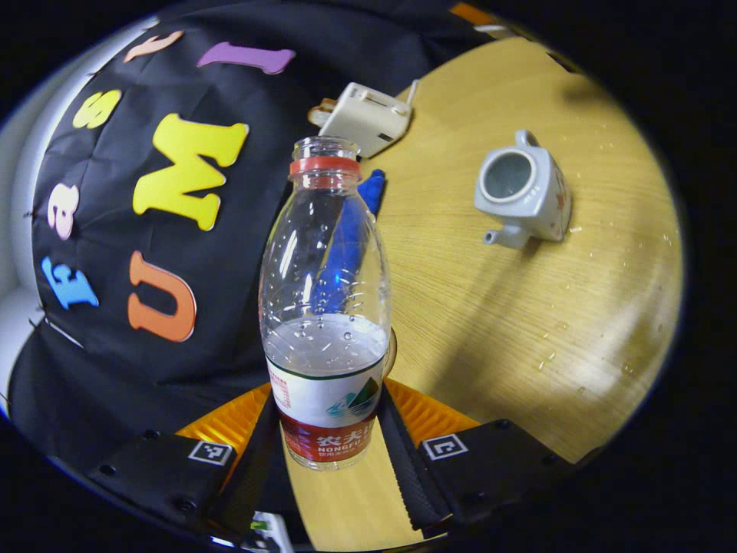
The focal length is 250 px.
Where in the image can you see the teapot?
(523, 191)

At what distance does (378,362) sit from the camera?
0.103 meters

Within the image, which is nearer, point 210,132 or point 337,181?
point 337,181

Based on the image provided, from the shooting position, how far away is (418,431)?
0.084 m

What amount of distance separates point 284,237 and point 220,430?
9.8 cm

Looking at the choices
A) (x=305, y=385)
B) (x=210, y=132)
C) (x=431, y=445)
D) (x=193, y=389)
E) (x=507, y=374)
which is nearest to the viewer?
(x=431, y=445)

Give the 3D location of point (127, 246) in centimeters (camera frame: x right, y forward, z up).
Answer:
(-71.1, 46.3, 11.5)

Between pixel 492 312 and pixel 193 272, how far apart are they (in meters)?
0.695

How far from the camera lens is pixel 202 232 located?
0.533m

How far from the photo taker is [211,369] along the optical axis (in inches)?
25.61

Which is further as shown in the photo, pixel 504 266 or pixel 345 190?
pixel 504 266

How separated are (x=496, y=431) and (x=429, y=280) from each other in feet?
0.668

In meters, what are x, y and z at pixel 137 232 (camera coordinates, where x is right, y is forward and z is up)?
(-0.657, 0.464, 0.158)

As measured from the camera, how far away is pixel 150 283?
51.8cm

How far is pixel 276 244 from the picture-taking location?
9.2 cm

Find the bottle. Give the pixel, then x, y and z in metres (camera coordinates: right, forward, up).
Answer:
[326,307], at (-0.015, 0.089, -0.013)

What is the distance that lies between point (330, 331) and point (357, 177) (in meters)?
0.074

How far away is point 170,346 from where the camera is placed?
0.587 m

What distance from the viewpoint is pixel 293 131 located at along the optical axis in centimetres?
54.0
